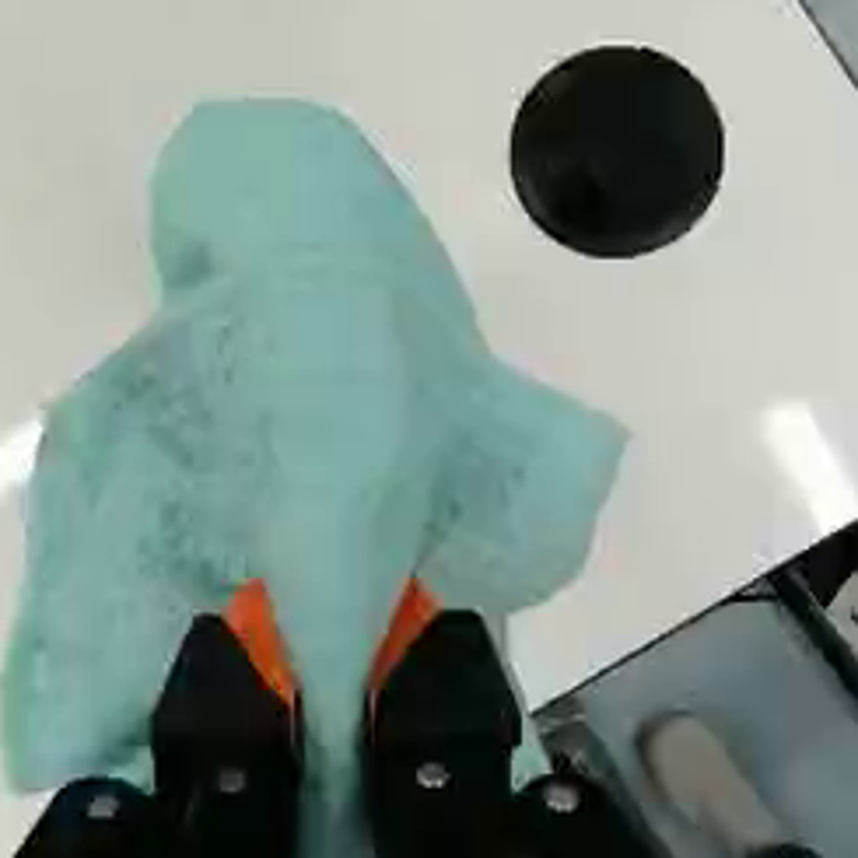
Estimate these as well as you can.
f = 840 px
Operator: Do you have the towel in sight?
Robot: Yes
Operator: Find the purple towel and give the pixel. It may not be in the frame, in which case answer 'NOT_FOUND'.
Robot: NOT_FOUND
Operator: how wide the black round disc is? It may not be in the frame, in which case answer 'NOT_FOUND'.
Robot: Somewhere near 8.8 centimeters.
